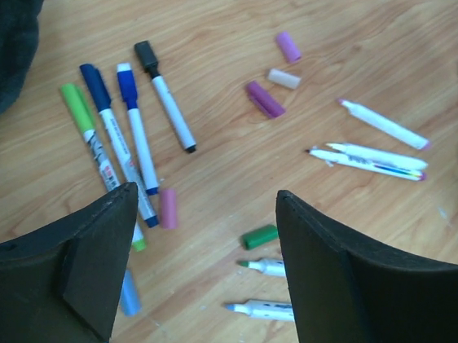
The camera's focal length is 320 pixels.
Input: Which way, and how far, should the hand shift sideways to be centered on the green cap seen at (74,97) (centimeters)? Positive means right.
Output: -10.6
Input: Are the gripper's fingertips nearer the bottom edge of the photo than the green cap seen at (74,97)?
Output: yes
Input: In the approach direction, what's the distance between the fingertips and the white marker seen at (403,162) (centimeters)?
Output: 11.7
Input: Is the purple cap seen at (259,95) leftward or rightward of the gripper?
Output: right
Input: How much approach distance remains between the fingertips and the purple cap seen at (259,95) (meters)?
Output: 0.147
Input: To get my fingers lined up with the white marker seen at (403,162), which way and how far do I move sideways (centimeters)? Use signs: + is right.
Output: 19.3
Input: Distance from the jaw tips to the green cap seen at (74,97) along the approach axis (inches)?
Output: 4.3
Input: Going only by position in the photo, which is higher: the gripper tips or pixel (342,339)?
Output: the gripper tips
